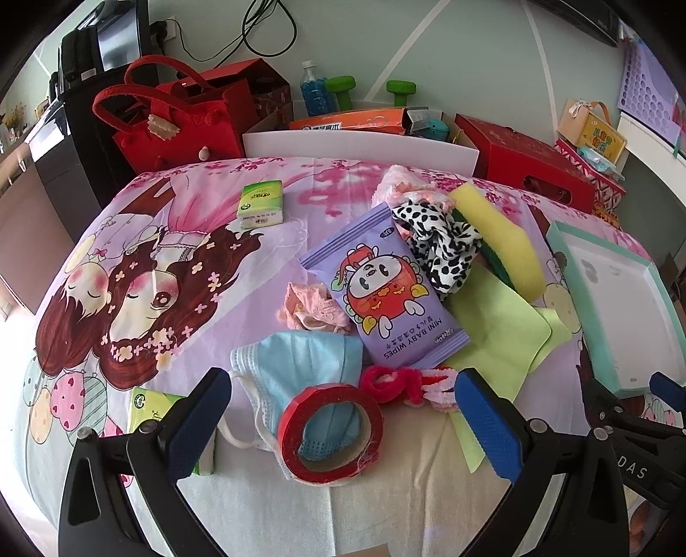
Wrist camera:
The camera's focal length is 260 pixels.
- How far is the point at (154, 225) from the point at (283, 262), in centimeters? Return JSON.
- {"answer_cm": 19.8}
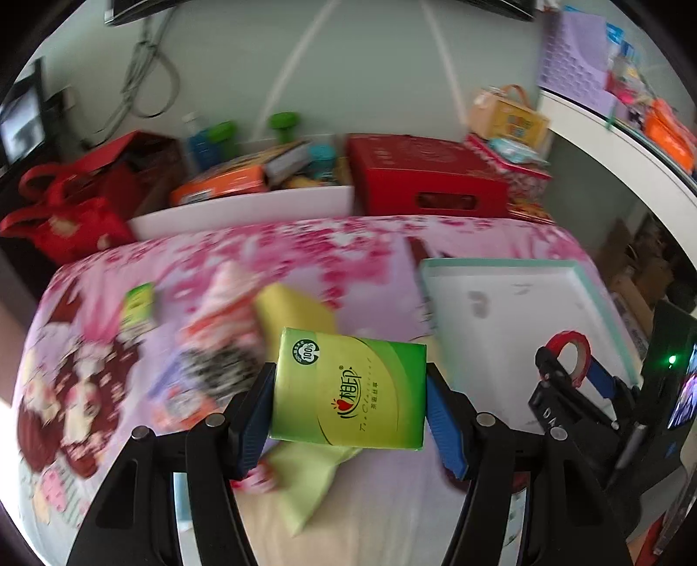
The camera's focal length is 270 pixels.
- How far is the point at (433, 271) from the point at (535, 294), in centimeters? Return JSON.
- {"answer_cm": 16.3}
